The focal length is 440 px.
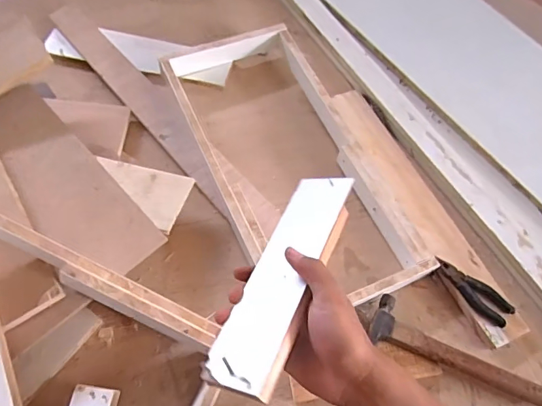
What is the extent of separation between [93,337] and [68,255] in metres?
0.16

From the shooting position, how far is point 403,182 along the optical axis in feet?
2.73

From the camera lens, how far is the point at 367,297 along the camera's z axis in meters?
0.69

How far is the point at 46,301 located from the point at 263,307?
39.0cm

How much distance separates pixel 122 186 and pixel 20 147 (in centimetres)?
18.8

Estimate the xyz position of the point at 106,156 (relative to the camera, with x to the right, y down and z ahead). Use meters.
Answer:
(-0.297, -0.082, 0.807)

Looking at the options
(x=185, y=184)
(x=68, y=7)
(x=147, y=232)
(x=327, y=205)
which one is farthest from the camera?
(x=68, y=7)

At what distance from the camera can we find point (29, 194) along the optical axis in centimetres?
70.4

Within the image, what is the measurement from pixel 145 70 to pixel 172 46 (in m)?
0.09

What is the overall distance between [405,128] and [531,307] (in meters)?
0.39

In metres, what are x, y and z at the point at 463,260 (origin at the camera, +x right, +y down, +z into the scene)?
(0.332, 0.100, 0.761)

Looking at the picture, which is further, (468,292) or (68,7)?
(68,7)

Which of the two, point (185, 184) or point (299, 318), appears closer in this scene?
point (299, 318)

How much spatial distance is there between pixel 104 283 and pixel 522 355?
658mm

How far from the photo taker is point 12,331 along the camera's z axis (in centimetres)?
61.8

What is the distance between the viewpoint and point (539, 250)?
0.75m

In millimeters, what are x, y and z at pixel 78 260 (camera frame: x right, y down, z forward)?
(-269, 81, 616)

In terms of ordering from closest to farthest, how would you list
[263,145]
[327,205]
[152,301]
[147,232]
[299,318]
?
1. [299,318]
2. [327,205]
3. [152,301]
4. [147,232]
5. [263,145]

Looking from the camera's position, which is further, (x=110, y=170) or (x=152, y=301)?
(x=110, y=170)

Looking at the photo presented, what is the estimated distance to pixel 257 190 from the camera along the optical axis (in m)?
0.81

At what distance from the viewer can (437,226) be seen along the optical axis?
0.78 m

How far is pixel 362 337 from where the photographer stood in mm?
375

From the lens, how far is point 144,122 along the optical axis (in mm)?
879
